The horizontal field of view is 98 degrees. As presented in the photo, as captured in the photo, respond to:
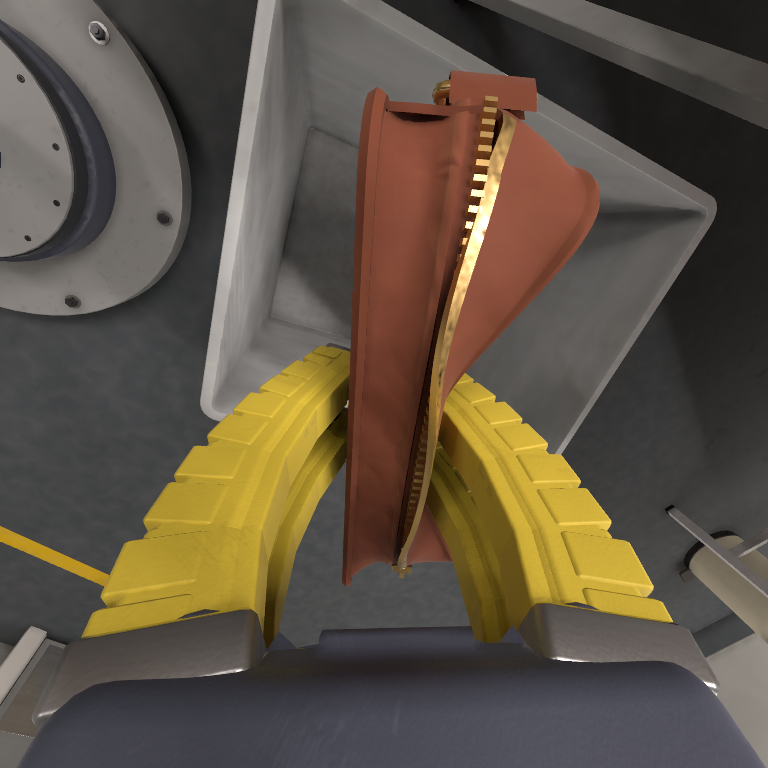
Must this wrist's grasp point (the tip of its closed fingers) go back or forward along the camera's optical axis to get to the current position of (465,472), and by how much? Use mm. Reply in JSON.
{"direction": "back", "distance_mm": 51}

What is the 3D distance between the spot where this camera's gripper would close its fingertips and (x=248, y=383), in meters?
0.356

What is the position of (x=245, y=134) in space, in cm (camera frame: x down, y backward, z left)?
(-20.6, -27.3, 11.4)

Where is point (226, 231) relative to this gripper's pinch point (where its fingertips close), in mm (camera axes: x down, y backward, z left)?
(-143, -154, 138)

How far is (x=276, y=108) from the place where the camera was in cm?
32.6

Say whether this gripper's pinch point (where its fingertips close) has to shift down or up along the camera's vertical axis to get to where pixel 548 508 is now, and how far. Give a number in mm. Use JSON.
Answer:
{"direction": "down", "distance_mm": 23}

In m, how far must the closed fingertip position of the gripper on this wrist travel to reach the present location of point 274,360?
0.440

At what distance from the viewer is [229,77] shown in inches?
22.28

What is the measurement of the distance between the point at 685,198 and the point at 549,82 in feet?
1.564

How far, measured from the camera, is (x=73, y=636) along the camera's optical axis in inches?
42.63

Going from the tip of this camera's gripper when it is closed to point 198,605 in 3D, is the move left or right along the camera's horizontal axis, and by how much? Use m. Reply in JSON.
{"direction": "left", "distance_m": 0.025}

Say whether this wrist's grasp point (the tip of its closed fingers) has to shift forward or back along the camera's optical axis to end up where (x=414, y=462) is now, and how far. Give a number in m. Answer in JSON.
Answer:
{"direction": "back", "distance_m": 0.041}

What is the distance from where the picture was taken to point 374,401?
0.097 metres

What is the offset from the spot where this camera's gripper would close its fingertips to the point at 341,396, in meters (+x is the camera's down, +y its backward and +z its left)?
(-0.001, 0.030, 0.010)

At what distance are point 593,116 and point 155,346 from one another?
1.044m

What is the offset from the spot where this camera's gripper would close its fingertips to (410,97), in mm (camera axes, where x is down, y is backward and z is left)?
(-315, -212, -33)

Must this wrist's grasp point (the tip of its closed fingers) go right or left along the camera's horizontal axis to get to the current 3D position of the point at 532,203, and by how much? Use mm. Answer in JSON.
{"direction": "right", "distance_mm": 38}

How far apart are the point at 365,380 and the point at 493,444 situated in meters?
0.040

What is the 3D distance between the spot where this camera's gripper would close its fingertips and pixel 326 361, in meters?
0.033

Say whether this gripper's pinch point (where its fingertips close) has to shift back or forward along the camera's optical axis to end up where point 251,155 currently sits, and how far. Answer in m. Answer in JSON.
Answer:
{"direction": "forward", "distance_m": 0.134}
